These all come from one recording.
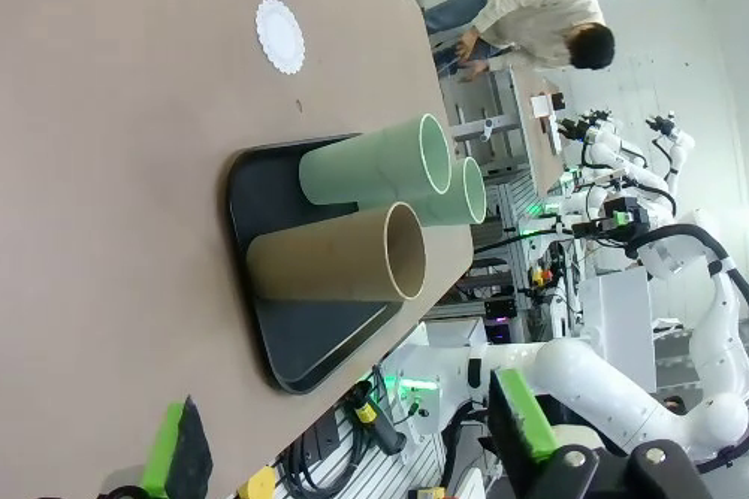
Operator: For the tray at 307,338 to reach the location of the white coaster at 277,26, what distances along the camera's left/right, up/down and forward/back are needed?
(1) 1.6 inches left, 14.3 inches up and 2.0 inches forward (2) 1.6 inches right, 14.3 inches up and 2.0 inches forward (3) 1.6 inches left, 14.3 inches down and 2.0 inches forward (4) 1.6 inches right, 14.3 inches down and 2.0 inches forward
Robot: 1
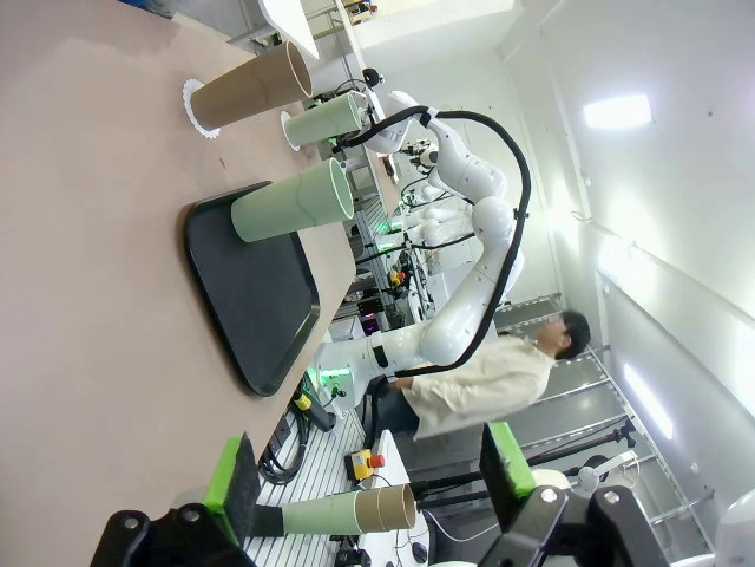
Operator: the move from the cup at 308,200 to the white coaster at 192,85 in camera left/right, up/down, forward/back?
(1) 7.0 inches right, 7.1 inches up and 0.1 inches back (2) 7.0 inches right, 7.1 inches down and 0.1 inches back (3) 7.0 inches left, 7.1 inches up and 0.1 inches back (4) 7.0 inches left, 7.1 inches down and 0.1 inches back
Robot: 3
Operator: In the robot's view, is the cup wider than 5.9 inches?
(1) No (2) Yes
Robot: 1
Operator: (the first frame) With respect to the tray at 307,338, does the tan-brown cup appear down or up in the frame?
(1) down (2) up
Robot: 2
